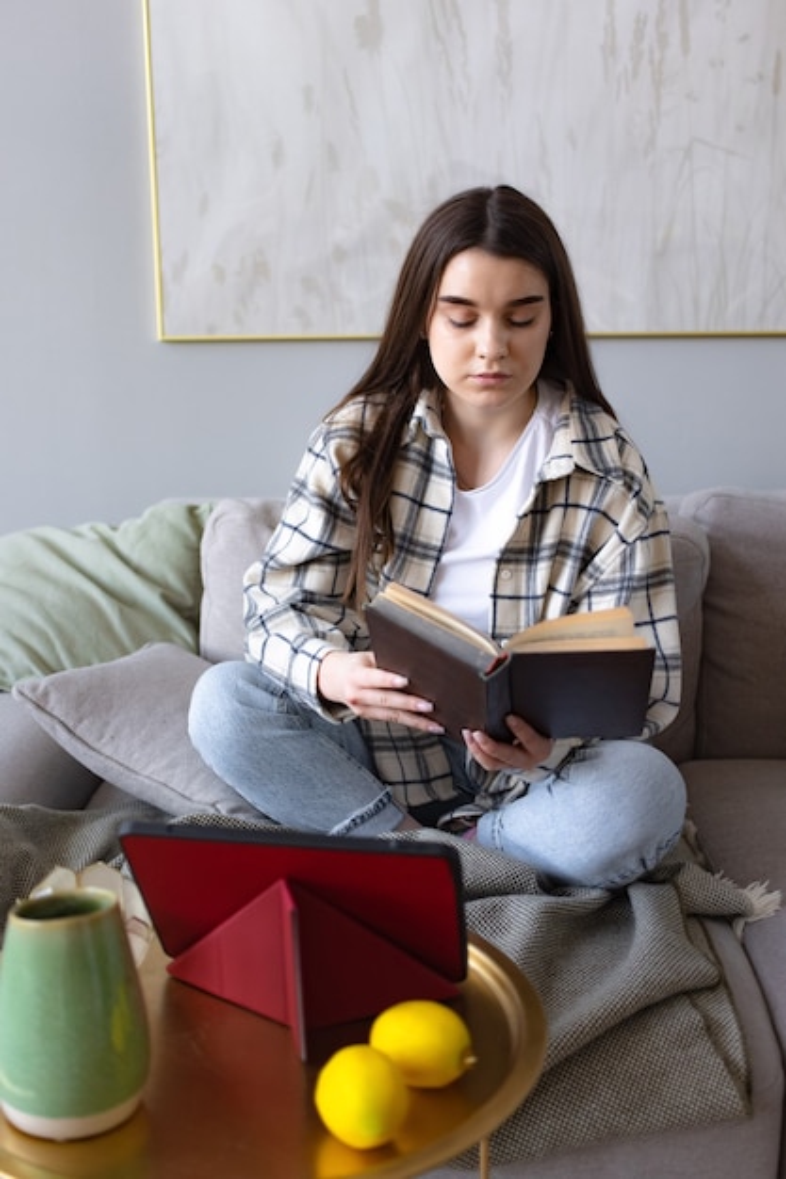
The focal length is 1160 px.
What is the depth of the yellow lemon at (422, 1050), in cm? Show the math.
Endpoints: (368, 1043), (472, 1043)
Real span ~ 6.8 cm
Apparent span = 472 - 368 = 104 px
Distance from the camera = focal length * real span / apparent span = 1160 * 6.8 / 104 = 75.8 cm
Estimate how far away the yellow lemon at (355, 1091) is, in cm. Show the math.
Endpoints: (361, 1044), (361, 1151)
Real span ~ 6.5 cm
Apparent span = 1151 - 1044 = 107 px
Distance from the camera = focal length * real span / apparent span = 1160 * 6.5 / 107 = 70.5 cm
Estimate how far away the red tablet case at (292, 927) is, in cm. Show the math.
Endpoints: (141, 901), (467, 929)
Real span ~ 22.4 cm
Apparent span = sqrt((467 - 141)**2 + (929 - 901)**2) = 327 px
Distance from the camera = focal length * real span / apparent span = 1160 * 22.4 / 327 = 79.5 cm
